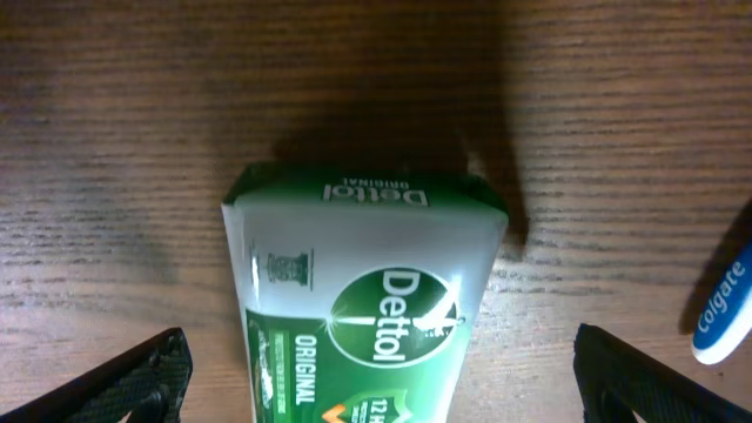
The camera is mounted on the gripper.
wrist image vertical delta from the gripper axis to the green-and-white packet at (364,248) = Up 1.3 inches
